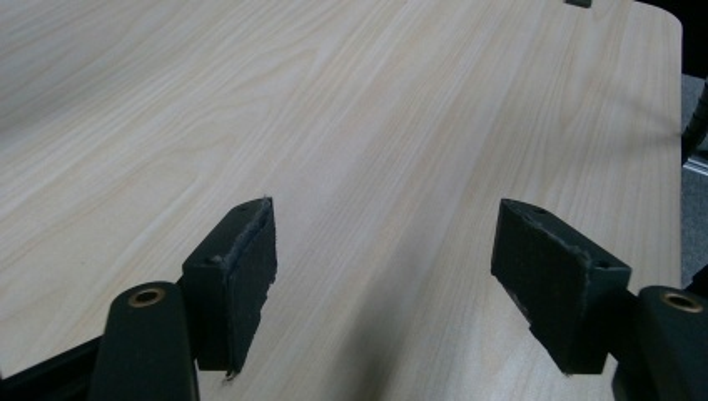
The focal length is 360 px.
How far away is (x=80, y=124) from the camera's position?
0.202 meters

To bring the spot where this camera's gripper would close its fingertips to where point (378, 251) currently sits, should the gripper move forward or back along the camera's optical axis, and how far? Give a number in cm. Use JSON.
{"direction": "forward", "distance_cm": 5.4}

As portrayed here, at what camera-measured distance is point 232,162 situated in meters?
0.191

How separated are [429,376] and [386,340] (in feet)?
0.069

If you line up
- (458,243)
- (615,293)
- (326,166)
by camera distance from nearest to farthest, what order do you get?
(615,293)
(458,243)
(326,166)

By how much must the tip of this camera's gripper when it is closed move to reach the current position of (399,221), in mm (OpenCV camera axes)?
(13, 4, 64)

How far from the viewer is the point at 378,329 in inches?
5.77

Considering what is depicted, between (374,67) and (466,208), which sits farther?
(374,67)

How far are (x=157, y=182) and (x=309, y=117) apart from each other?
8.9 centimetres

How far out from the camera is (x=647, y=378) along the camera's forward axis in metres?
0.062

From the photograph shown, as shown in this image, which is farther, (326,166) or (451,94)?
(451,94)

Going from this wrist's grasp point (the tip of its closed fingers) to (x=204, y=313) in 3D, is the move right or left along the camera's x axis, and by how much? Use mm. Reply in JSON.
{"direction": "left", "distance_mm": 39}

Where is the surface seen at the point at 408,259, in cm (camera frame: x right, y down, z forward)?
(2.6, 2.7, 16.5)

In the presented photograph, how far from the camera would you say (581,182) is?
0.196m

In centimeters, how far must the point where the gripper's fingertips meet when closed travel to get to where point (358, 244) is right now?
5.8

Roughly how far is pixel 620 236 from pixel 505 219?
0.122 m

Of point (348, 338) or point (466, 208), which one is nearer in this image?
point (348, 338)

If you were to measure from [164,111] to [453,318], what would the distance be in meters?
0.192

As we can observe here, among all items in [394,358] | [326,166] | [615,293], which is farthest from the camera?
[326,166]

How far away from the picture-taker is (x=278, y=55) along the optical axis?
245 mm

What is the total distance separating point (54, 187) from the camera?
0.582 ft

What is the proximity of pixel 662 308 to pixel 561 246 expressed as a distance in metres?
0.019

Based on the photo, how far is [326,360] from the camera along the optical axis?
140 millimetres

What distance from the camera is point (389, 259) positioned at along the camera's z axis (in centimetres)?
16.5

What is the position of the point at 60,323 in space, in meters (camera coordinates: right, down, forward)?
(-0.115, 0.049, 0.142)

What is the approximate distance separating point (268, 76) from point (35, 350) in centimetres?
18.0

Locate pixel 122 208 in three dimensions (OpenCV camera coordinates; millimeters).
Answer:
(-110, 4, 173)
